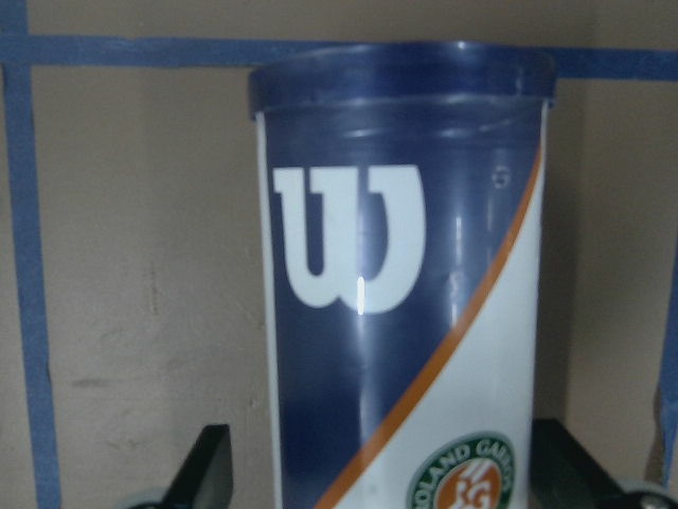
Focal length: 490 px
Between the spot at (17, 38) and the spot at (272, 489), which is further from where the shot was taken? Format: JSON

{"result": "spot at (272, 489)"}

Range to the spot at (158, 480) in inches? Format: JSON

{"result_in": 7.6}

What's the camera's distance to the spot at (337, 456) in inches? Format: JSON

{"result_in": 4.4}

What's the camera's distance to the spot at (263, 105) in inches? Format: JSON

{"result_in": 4.2}

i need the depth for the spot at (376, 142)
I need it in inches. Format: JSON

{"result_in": 3.8}

